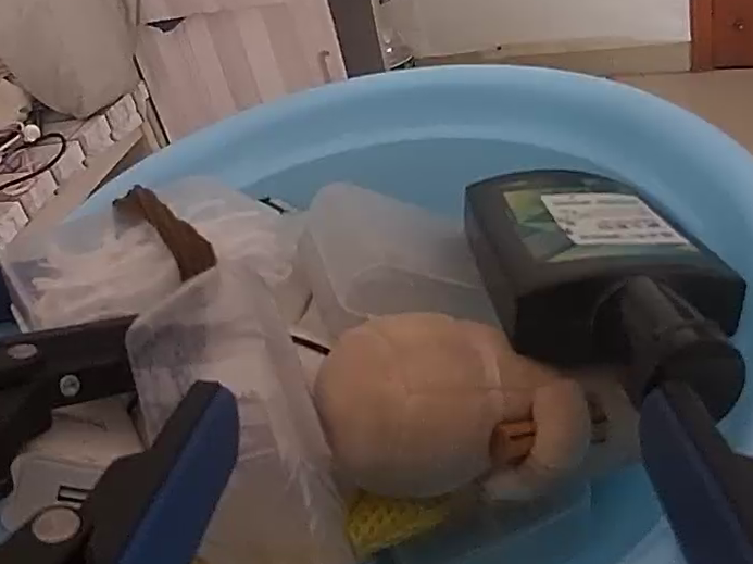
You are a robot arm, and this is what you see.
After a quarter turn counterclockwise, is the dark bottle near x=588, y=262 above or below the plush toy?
Above.
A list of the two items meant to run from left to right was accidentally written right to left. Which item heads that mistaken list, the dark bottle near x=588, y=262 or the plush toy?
The dark bottle.
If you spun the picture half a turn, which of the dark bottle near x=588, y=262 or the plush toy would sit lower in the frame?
The dark bottle.
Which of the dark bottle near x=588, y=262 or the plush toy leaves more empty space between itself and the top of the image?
The plush toy.
